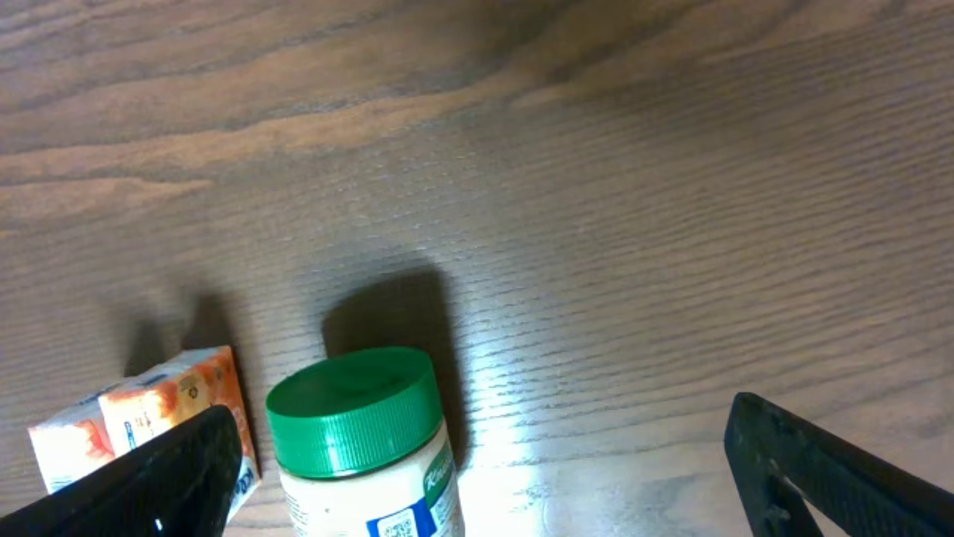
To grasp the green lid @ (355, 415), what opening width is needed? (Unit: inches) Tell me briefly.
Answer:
Edge to edge, the green lid @ (355, 415) spans 2.3 inches.
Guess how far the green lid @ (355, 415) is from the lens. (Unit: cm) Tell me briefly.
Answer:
The camera sees the green lid @ (355, 415) at a depth of 16.2 centimeters.
